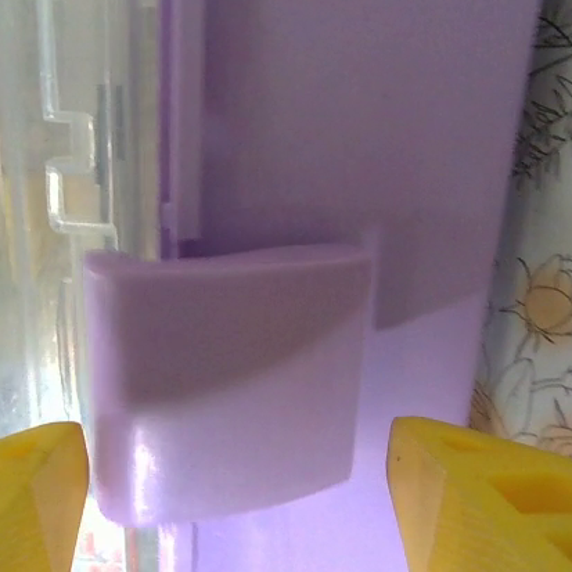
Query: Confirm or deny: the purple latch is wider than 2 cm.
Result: yep
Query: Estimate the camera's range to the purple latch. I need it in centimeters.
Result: around 9 cm
